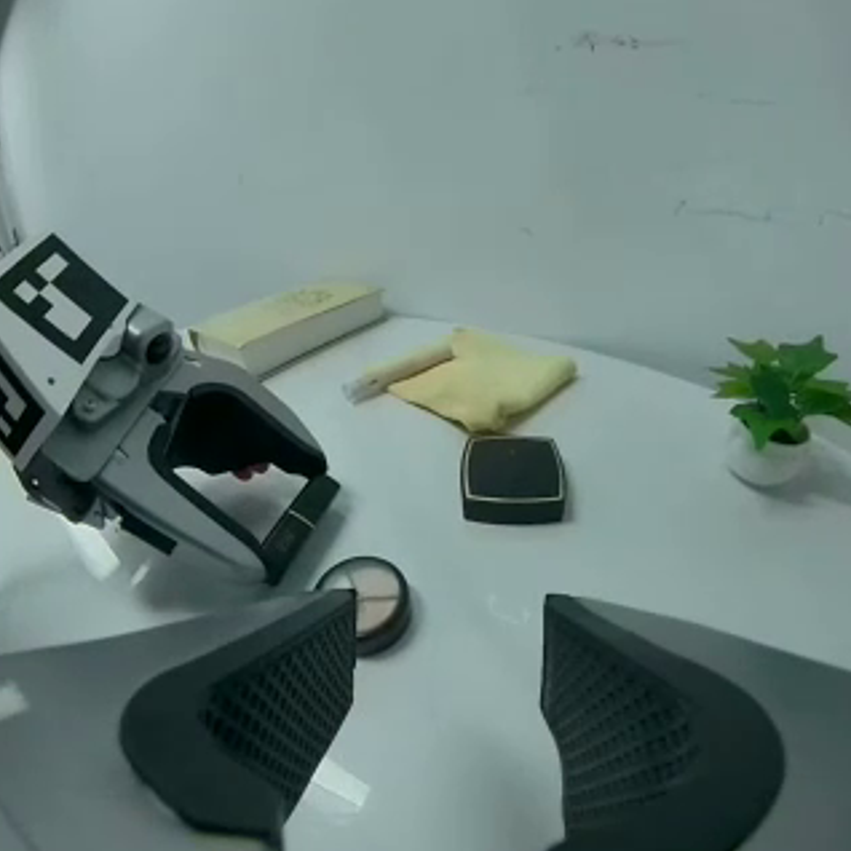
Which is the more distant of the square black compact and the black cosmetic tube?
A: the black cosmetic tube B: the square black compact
B
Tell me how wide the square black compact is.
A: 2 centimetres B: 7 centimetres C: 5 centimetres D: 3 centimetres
B
